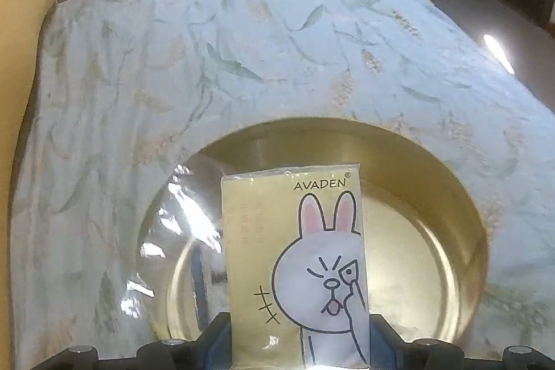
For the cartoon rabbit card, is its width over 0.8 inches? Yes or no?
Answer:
yes
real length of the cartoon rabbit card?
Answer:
around 2.5 inches
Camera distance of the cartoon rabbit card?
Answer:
around 5.3 inches
